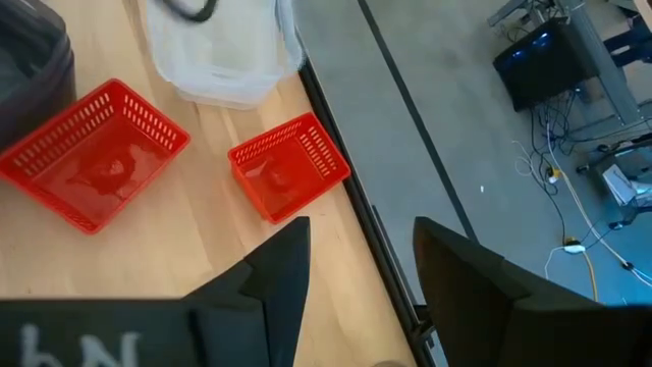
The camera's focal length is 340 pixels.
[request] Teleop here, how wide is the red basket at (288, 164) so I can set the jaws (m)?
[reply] 0.153 m
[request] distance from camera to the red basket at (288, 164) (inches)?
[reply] 20.7 in
